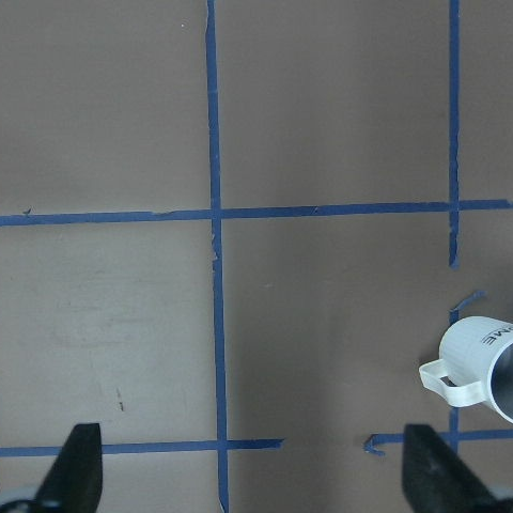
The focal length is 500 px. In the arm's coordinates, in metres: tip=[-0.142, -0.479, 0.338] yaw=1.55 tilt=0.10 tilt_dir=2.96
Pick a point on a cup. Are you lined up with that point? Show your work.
Cup: pixel (507, 369)
Where the gripper would land: (220, 310)
Error right in the picture ≈ 0.289 m
Error up in the picture ≈ -0.065 m
Picture right, in the arm's axes = (cos(yaw), sin(yaw)) = (cos(1.55), sin(1.55)) = (0.021, 1.000)
Picture up, in the arm's axes = (-sin(yaw), cos(yaw)) = (-1.000, 0.021)
Move = error right · picture right + error up · picture up = 0.289 · (0.021, 1.000) + (-0.065) · (-1.000, 0.021) = (0.071, 0.288) m
Target = tip + move = (-0.142, -0.479) + (0.071, 0.288) = (-0.071, -0.191) m
Distance to move = √(0.071² + 0.288²) = 0.297 m
Lined up (within 0.02 m)? 0.297 ≥ 0.02, so no
